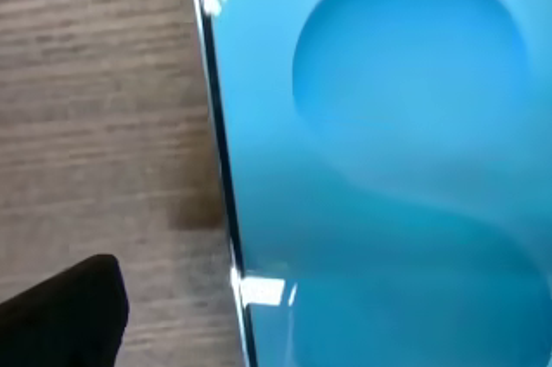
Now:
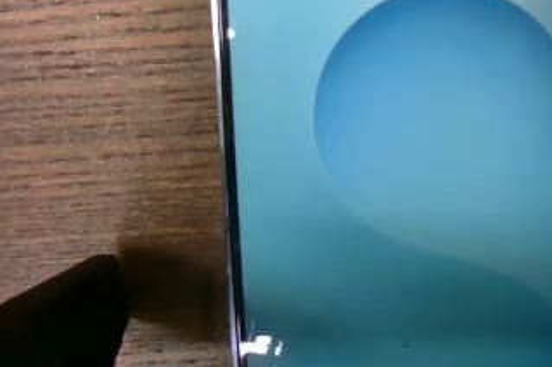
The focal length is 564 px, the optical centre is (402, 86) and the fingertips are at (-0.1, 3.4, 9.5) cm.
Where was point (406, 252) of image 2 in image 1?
[384, 201]
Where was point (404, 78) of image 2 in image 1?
[371, 47]
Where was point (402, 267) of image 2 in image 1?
[381, 214]
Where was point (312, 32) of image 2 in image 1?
[286, 6]
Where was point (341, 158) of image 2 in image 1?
[320, 121]
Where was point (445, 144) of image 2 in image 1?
[412, 104]
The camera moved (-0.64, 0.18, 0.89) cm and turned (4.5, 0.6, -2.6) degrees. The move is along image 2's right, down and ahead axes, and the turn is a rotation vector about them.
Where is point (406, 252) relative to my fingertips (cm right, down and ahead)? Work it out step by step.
In image 1: (384, 201)
Lens distortion: small
With the camera's turn undone = (384, 201) rotated by (-4.5, -0.6, 2.6) degrees = (371, 247)
Shift in x = 371 - 406 = -35 px
Pixels from centre = 371 - 402 = -31 px
Depth = (focal length * move right - pixels from centre * move ahead) / shift = (564 * (-0.64) - (-31) * 0.89) / (-35) = (-360.96 - (-27.59)) / (-35) = -333.37 / (-35) = 9.5 cm
Right of the camera = (x - centre x) * depth / focal length = (406 - 402) * 9.5 / 564 = 0.1 cm
Down from the camera = (y - centre y) * depth / focal length = (252 - 86) * 9.5 / 564 = 2.8 cm
Offset = (right, down, depth) - fingertips = (0.1, 2.8, 9.5) - (-0.1, 3.4, 9.5) = (0.2, -0.6, 0.0) cm
Between the fingers? yes
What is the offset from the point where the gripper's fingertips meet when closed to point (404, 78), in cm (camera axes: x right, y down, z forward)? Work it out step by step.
In image 1: (371, 47)
Lens distortion: small
With the camera's turn undone = (371, 47) rotated by (-4.5, -0.6, 2.6) degrees = (366, 90)
Shift in x = 366 - 404 = -38 px
Pixels from centre = 366 - 402 = -36 px
Depth = (focal length * move right - pixels from centre * move ahead) / shift = (564 * (-0.64) - (-36) * 0.89) / (-38) = (-360.96 - (-32.04)) / (-38) = -328.92 / (-38) = 8.7 cm
Right of the camera = (x - centre x) * depth / focal length = (404 - 402) * 8.7 / 564 = 0.0 cm
Down from the camera = (y - centre y) * depth / focal length = (78 - 86) * 8.7 / 564 = -0.1 cm
Offset = (right, down, depth) - fingertips = (0.0, -0.1, 8.7) - (-0.1, 3.4, 9.5) = (0.1, -3.5, -0.8) cm
Between the fingers? no
